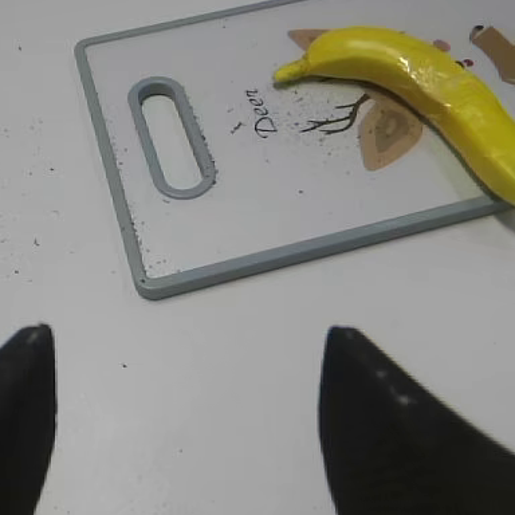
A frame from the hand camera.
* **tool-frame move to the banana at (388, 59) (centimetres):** 13.3 right; 0.8 up; 33.1 forward
